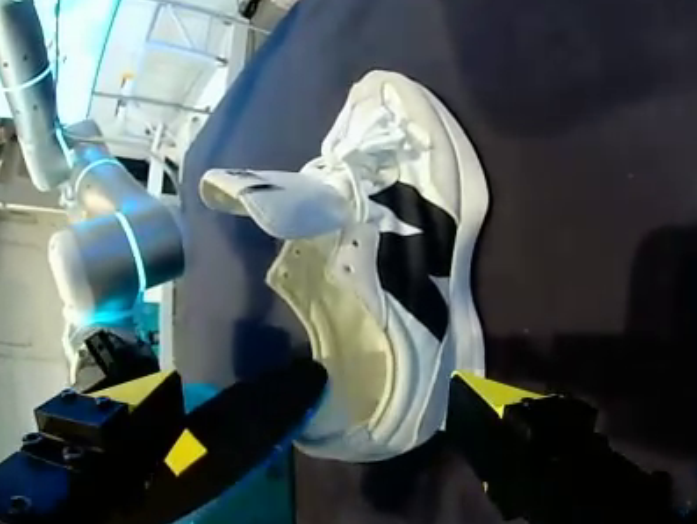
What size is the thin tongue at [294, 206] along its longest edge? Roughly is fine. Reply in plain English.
From one end to the other, the thin tongue at [294, 206] is roughly 8 centimeters.
